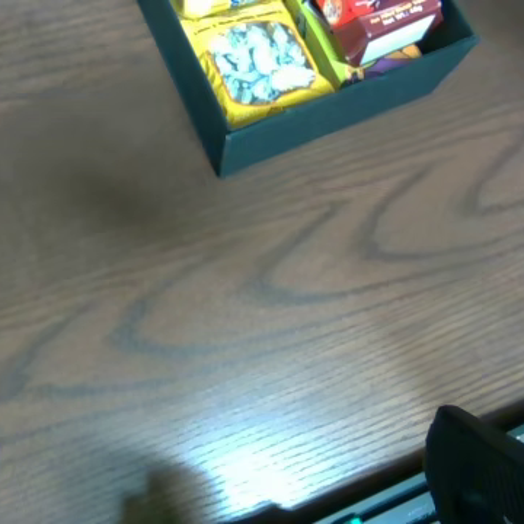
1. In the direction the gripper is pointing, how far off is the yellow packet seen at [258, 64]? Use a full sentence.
The approach depth from the fingertips to the yellow packet seen at [258, 64] is about 33.0 centimetres.
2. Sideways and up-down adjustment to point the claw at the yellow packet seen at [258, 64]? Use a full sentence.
The end effector points straight at the yellow packet seen at [258, 64] after shifting 4.1 centimetres right and 4.9 centimetres up.
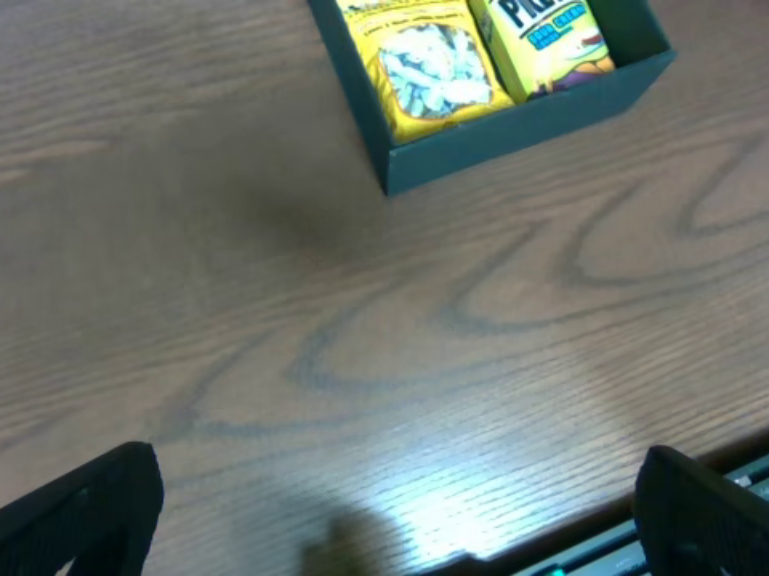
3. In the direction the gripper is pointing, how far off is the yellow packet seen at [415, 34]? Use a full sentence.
The approach depth from the fingertips to the yellow packet seen at [415, 34] is about 34.6 centimetres.
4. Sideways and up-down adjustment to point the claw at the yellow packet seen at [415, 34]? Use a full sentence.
The end effector points straight at the yellow packet seen at [415, 34] after shifting 1.6 centimetres right and 7.3 centimetres up.
